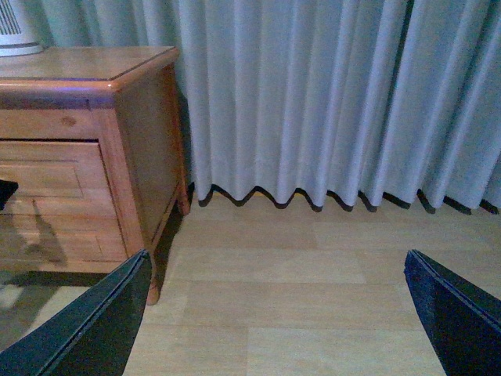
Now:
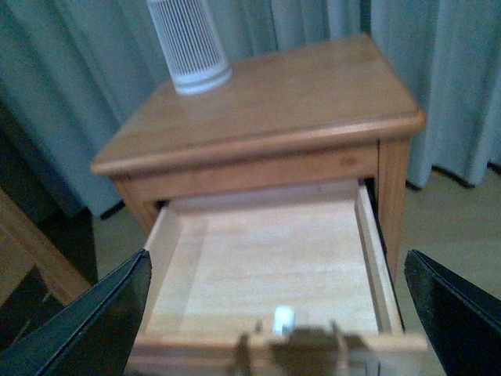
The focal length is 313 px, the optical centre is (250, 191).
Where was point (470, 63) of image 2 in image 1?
[392, 99]
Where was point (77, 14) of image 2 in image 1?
out of view
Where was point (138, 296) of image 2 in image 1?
on the gripper
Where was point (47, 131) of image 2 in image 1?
out of view
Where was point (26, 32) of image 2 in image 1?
out of view
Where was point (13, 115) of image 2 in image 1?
out of view
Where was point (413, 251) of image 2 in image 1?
on the gripper
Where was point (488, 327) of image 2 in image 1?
on the gripper
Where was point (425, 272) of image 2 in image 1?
on the gripper
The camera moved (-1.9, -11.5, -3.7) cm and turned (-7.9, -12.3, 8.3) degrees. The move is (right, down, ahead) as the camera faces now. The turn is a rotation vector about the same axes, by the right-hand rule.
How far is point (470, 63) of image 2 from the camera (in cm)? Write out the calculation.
In image 1: (392, 99)
Lens distortion: small
Corrected for the turn = (392, 99) rotated by (7.9, 12.3, -8.3) degrees = (474, 4)
Shift in y = 4 − 63 = -59 px
Pixels from centre = 4 − 191 = -187 px
Depth = (focal length × move down − pixels from centre × move ahead) ÷ shift = (313 × (-11.5) − (-187) × (-3.7)) ÷ (-59) = (-3599.5 − 691.9) ÷ (-59) = -4291.4 ÷ (-59) = 72.7 cm
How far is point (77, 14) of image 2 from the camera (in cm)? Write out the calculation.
In image 1: out of view, so can't triangulate
Estimated depth ≈ 77.1 cm
